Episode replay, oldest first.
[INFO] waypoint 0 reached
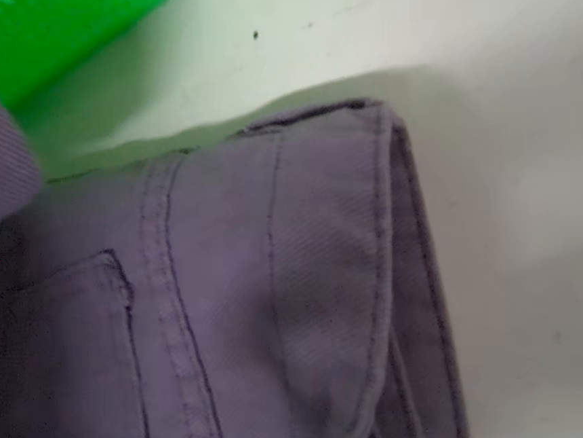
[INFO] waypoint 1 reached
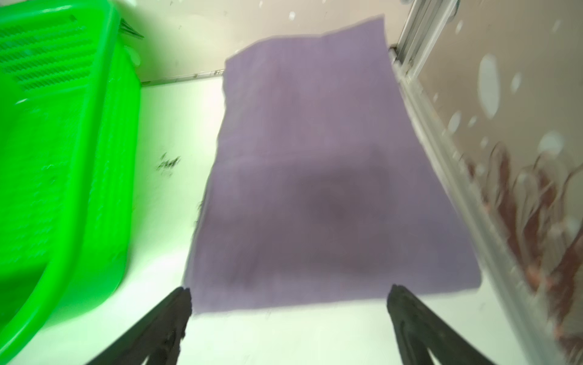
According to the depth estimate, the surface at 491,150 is 25 centimetres from the camera.
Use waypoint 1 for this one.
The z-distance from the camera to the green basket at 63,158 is 27 centimetres.
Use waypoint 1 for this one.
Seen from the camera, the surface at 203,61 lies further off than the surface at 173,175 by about 9 centimetres.
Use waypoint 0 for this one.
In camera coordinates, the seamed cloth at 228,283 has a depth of 12 centimetres.
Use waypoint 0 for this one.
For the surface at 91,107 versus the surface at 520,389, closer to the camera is the surface at 520,389.
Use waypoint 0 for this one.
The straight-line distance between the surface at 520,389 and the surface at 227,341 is 8 centimetres.
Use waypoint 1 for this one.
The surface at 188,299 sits 10 centimetres from the camera.
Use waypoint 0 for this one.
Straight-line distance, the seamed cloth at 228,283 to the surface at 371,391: 4 centimetres.
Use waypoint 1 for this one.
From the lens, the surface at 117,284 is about 20 centimetres away.
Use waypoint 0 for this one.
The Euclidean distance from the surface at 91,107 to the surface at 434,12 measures 15 centimetres.
